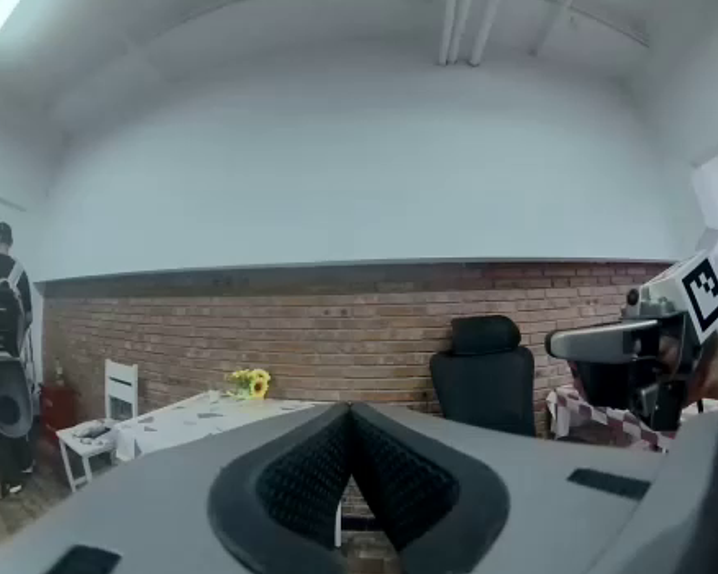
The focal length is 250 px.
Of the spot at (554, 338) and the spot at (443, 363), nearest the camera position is the spot at (554, 338).
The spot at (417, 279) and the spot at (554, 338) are 103 cm apart.
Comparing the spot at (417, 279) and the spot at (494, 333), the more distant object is the spot at (417, 279).
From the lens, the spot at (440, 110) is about 119 cm away.
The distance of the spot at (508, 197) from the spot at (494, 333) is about 68 cm.
